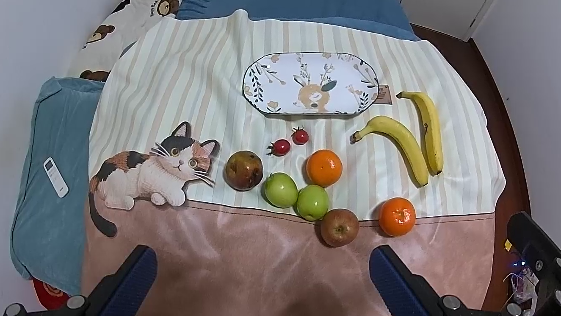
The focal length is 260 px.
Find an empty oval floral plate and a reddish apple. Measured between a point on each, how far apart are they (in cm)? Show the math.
Empty oval floral plate: at (310, 88), depth ≈ 46.7 cm
Reddish apple: at (338, 226), depth ≈ 35.6 cm
Difference in the image plane ≈ 23.3 cm
Depth difference = 46.7 - 35.6 = 11.1 cm
Total distance = √(difference in the image plane² + depth difference²) = √(23.3² + 11.1²) = 25.8 cm
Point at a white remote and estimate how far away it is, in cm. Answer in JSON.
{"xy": [55, 177], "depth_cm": 61.5}
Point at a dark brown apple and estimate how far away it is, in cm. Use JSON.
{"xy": [243, 169], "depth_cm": 37.8}
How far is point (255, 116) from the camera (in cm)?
43.0
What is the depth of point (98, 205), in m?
0.390
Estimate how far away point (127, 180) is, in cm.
38.4
